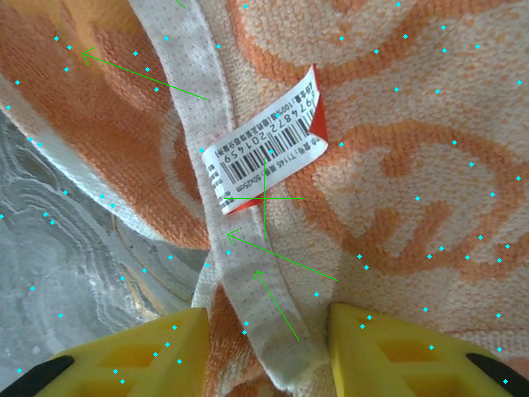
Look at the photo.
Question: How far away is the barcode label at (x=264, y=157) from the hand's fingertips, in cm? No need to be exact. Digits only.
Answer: 5

